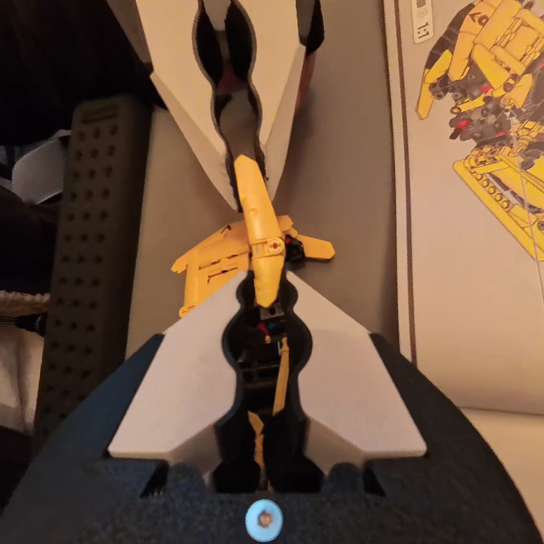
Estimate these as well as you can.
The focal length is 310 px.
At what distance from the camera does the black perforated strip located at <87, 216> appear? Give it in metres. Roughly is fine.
0.31
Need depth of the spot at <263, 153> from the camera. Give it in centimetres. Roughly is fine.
14
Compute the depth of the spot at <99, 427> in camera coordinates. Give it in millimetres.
64
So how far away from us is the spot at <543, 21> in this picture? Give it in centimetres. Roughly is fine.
16
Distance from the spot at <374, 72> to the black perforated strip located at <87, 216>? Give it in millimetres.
274
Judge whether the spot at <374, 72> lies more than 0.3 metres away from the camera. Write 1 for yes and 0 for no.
0
